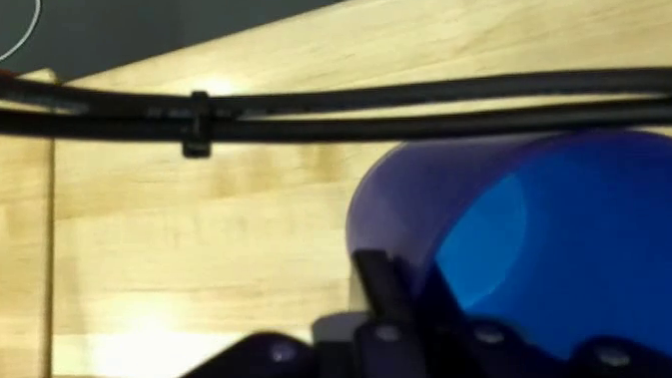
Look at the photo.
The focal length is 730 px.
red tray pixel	Not visible.
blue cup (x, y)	(635, 242)
